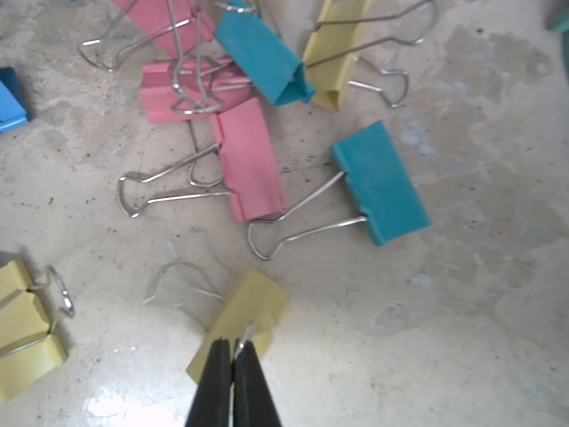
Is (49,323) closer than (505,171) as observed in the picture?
Yes

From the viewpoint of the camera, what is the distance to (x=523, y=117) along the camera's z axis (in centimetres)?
18.5

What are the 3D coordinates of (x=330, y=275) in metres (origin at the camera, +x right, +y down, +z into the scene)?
(0.022, 0.030, 0.159)

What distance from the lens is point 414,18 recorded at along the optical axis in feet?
0.572

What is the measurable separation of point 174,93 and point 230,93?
1.08 inches

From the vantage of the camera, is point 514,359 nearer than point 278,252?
No

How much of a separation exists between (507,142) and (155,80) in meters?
0.193

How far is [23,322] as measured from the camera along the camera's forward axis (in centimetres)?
11.9

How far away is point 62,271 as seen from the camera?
129mm

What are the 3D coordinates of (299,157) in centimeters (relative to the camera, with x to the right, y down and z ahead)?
(0.7, -2.8, 15.6)

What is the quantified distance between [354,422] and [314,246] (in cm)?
8.5

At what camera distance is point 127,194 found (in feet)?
0.449

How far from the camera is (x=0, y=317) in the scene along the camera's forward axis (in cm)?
11.7

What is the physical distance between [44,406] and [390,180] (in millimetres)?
199

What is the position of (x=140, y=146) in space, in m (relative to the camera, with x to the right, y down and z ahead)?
(-0.077, -0.033, 0.139)

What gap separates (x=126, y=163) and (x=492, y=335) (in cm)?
21.0

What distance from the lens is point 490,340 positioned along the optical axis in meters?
0.176

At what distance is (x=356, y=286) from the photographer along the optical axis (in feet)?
0.530

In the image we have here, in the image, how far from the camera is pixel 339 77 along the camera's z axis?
0.146m

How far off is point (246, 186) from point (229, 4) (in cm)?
7.7

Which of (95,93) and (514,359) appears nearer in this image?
(95,93)
